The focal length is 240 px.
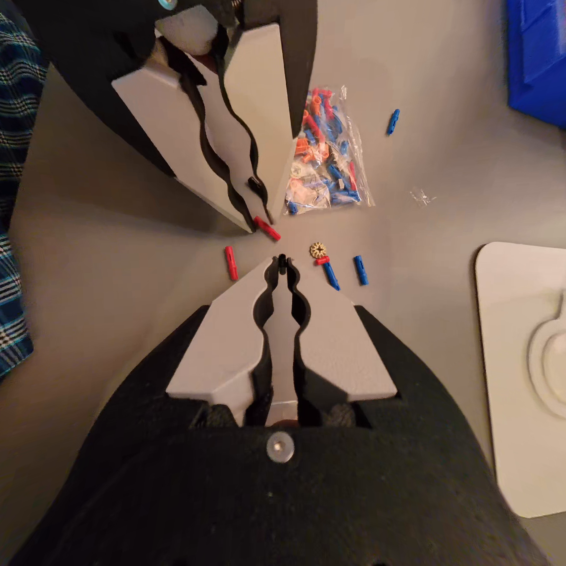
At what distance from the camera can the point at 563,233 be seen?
24.8cm

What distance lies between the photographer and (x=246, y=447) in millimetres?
49

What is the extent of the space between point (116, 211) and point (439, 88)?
318 millimetres

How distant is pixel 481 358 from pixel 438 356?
44 mm

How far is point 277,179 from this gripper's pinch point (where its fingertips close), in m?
0.048

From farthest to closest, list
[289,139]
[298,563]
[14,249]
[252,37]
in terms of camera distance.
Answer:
[14,249] > [289,139] > [252,37] > [298,563]

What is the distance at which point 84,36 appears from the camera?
77mm

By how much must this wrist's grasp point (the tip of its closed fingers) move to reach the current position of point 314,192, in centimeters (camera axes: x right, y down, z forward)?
(2.5, -5.8, 4.0)

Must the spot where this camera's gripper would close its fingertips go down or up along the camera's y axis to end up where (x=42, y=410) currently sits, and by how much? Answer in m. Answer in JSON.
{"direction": "down", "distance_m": 0.087}

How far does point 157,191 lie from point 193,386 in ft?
0.495

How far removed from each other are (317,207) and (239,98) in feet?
0.342

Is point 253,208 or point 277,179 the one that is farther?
point 253,208

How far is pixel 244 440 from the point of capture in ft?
0.165

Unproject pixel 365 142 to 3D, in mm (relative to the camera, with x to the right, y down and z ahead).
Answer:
(74, -125, 211)

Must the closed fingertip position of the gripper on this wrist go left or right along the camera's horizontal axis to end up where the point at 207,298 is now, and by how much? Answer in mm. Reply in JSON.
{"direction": "left", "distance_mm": 53}

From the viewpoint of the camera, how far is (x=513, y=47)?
0.841 feet

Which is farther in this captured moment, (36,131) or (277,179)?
(36,131)

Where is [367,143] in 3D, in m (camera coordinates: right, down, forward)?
(0.075, -0.124, 0.212)

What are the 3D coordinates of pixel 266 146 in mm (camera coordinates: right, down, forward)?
(-8, -67, 117)

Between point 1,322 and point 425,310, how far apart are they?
10.69 inches

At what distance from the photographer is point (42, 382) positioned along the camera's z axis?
13.7cm

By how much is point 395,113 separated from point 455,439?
0.259 metres

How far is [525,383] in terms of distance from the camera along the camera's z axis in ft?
0.676

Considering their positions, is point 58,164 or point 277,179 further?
point 58,164

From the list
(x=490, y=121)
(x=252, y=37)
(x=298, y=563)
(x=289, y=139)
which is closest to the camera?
(x=298, y=563)

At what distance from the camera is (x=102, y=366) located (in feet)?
0.474

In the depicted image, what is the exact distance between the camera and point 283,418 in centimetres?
16.3
